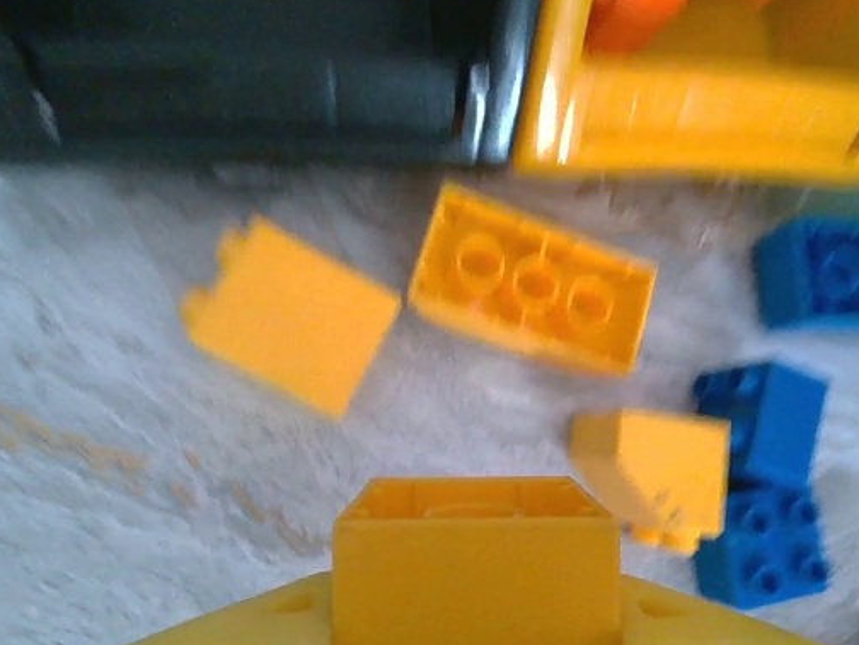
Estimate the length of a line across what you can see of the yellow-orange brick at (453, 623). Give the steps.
Physical span: about 3.0 cm
Opposite edges: (333, 623), (622, 623)
Apparent span = 622 - 333 = 289 px
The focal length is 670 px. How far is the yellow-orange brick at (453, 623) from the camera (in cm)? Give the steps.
Distance from the camera = focal length * physical span / apparent span = 670 * 3.0 / 289 = 7.0 cm
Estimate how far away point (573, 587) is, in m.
0.07
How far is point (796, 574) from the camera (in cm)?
18.6
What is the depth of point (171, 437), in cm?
17.1
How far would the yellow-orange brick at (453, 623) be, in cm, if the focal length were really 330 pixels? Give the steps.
Distance from the camera = focal length * physical span / apparent span = 330 * 3.0 / 289 = 3.4 cm
